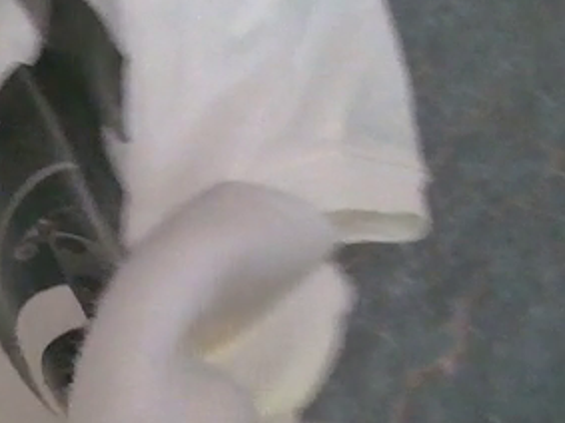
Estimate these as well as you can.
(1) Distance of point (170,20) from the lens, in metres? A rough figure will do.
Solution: I'd estimate 0.26 metres.
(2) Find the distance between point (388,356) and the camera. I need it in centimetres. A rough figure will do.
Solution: Depth: 35 centimetres.
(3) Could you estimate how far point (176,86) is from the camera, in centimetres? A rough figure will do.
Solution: It's 26 centimetres away.
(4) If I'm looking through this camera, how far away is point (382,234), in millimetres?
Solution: The depth is 335 millimetres.
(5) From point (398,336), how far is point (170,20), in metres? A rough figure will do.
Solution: Estimated: 0.17 metres.
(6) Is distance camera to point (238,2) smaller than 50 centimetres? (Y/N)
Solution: Y
